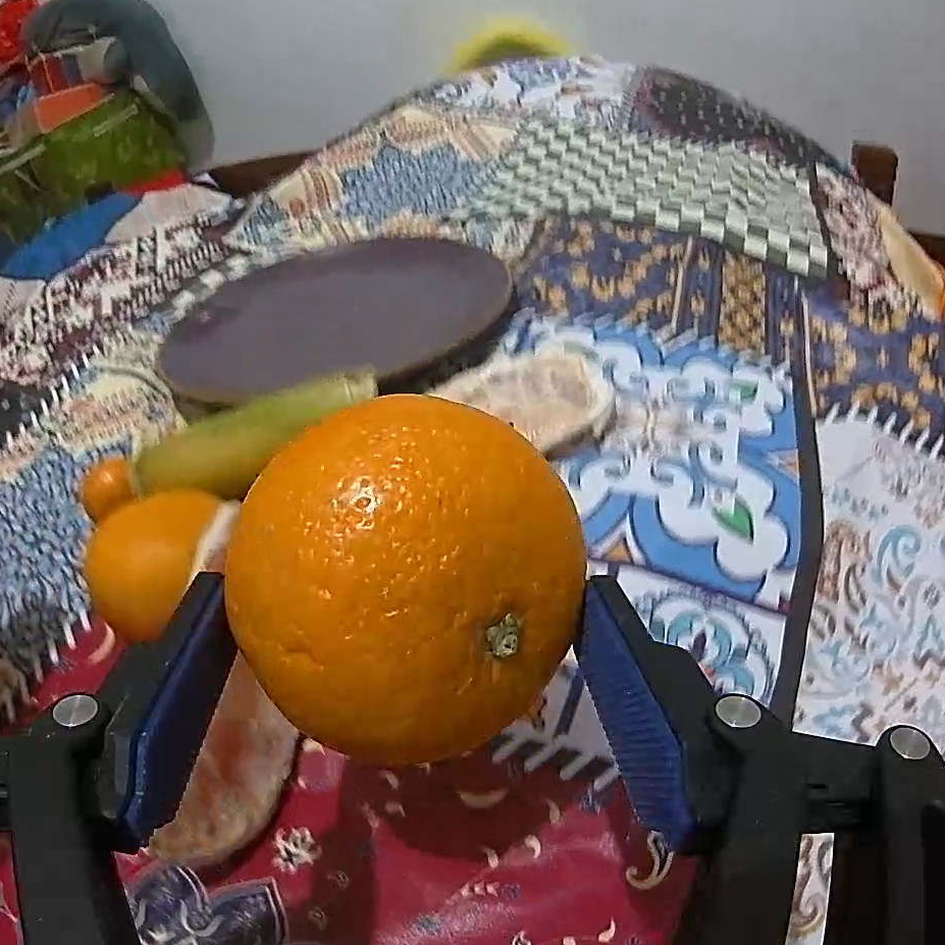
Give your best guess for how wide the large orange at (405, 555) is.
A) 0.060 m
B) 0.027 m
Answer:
A
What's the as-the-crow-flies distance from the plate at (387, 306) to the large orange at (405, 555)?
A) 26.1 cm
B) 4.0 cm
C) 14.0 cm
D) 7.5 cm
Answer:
A
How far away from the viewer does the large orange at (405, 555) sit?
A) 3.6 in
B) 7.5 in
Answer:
A
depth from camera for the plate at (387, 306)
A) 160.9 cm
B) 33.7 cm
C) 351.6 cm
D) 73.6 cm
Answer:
B
